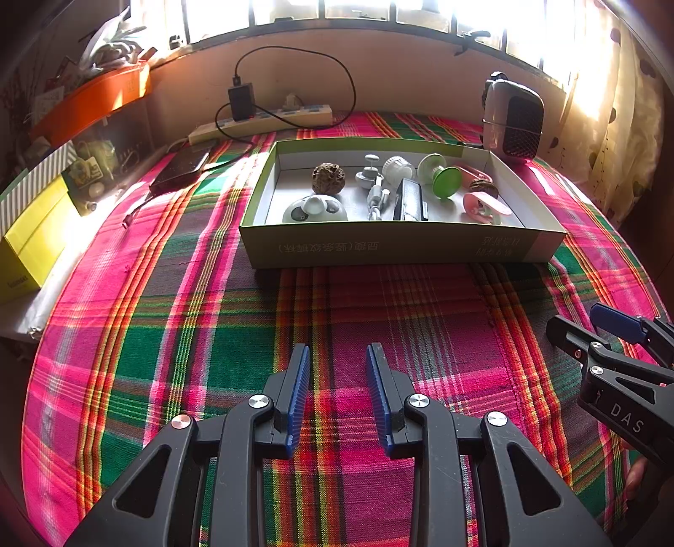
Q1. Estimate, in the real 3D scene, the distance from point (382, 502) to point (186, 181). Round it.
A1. 34cm

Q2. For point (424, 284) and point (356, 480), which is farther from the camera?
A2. point (424, 284)

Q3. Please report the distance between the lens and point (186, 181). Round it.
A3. 25cm

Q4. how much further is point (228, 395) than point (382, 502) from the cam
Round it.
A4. 3cm

